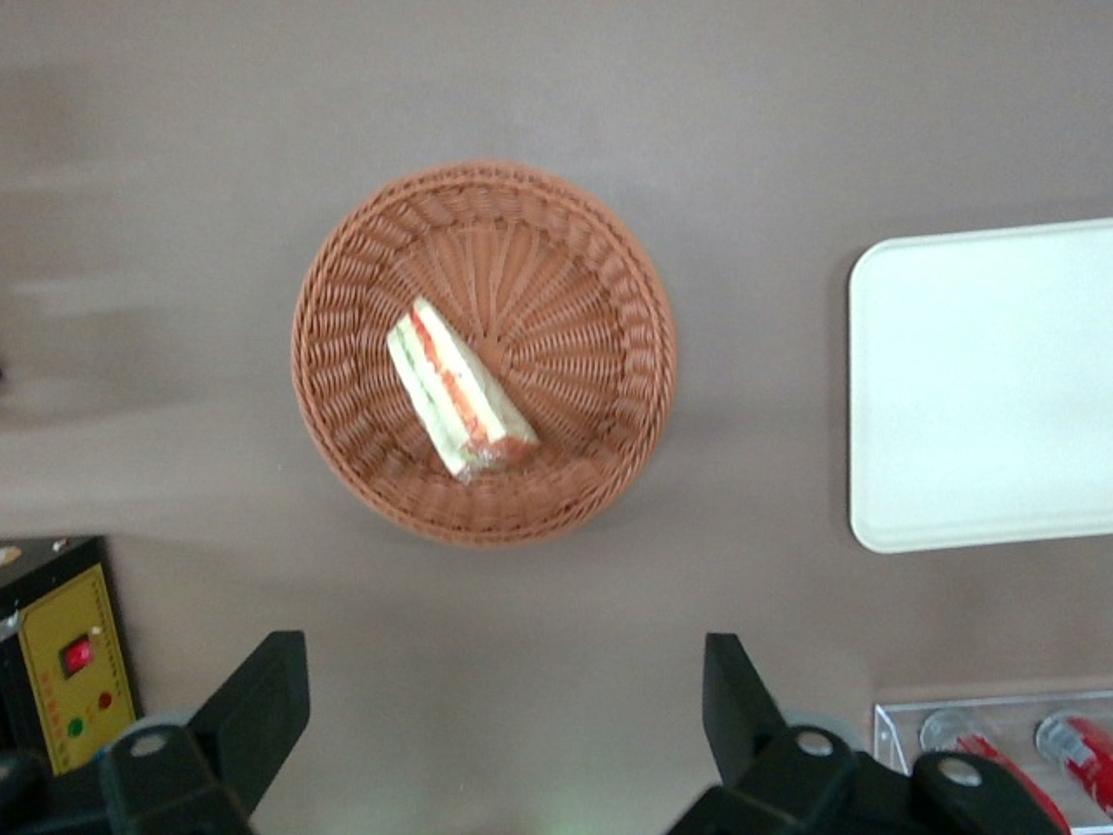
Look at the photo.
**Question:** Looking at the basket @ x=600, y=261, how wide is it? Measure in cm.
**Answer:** 29.1

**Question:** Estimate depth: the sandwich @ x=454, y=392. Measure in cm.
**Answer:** 47.6

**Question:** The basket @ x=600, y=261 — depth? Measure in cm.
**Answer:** 52.0

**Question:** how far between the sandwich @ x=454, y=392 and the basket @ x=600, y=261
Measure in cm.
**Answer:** 15.4

